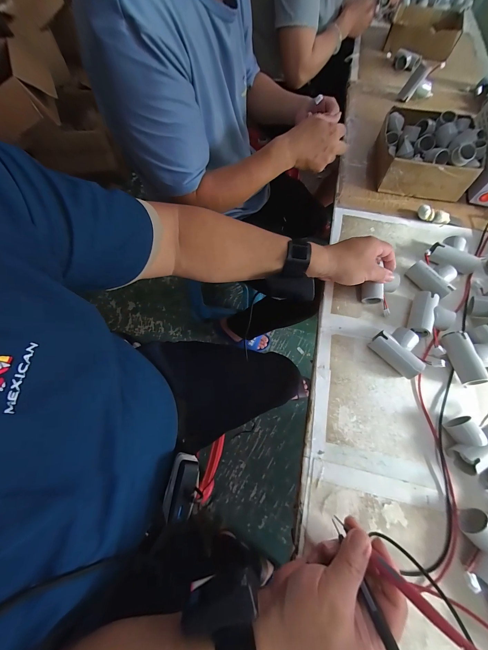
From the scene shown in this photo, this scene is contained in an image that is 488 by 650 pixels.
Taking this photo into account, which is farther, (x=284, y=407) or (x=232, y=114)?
(x=284, y=407)

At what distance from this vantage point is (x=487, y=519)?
28.6cm

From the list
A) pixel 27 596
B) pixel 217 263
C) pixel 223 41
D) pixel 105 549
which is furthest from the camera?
pixel 223 41

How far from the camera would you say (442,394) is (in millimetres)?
374

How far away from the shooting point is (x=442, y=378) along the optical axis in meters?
0.383

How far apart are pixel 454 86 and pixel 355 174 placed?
0.539 metres

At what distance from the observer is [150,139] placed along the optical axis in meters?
0.405

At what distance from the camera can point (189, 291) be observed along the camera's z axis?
1323 millimetres

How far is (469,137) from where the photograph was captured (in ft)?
1.543

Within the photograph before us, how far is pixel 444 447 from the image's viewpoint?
34.0 centimetres

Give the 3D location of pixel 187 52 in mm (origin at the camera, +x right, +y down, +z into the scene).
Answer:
(-87, -423, 365)

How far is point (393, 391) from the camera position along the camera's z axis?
1.226 ft

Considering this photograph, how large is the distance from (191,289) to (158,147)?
0.922 metres

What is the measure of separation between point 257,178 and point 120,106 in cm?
25.4

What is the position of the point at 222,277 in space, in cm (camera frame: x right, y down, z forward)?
(-3.4, -7.5, 37.8)

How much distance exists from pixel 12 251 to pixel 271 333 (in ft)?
3.566

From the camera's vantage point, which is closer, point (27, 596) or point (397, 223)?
point (27, 596)

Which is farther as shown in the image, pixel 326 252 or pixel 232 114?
pixel 232 114

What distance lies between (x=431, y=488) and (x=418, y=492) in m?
0.018

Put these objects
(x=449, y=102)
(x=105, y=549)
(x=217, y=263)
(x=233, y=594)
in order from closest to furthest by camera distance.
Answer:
(x=233, y=594), (x=105, y=549), (x=217, y=263), (x=449, y=102)

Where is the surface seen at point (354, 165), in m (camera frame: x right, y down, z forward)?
(0.268, -0.387, 0.581)

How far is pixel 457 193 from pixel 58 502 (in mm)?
800

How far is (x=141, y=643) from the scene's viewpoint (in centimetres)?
23.6
